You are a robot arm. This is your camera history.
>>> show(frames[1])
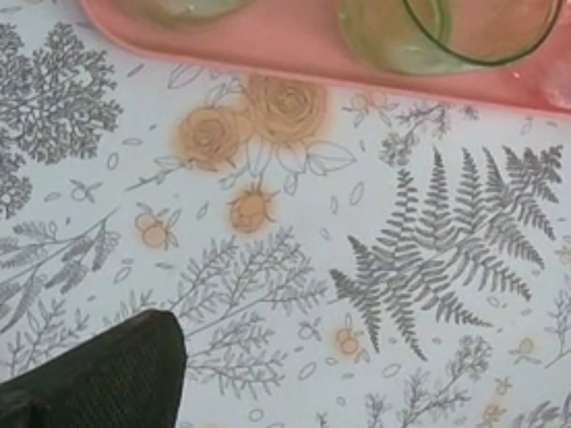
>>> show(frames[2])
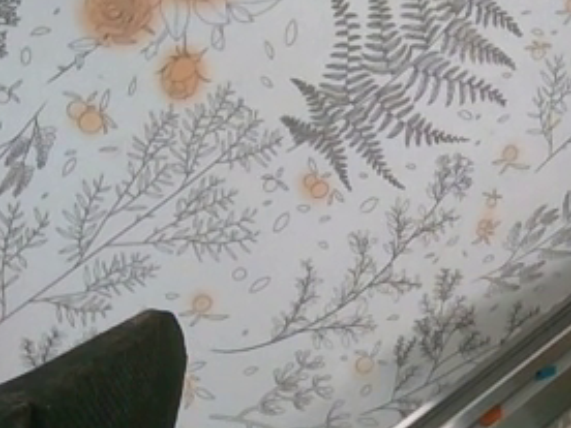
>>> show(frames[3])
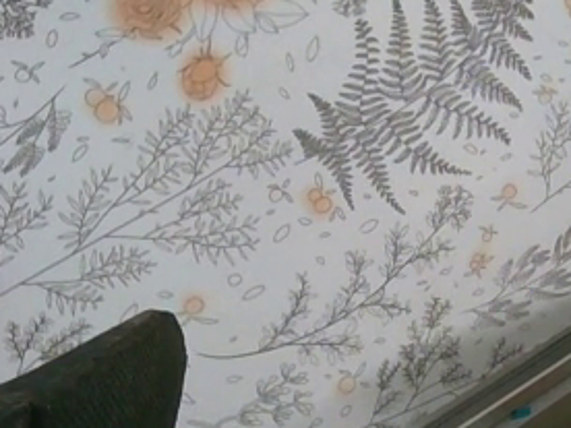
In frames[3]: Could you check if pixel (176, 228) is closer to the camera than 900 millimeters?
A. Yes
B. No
A

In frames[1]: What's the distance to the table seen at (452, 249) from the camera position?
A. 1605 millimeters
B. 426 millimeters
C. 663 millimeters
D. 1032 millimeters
B

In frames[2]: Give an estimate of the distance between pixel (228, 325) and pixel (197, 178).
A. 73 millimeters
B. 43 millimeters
A

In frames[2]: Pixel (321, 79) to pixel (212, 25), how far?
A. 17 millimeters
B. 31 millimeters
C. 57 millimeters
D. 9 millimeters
C

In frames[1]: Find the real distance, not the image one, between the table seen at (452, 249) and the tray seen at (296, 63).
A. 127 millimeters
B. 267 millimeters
A

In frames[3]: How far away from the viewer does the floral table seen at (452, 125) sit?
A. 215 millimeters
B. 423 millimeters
B

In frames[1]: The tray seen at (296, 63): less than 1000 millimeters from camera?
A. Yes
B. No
A

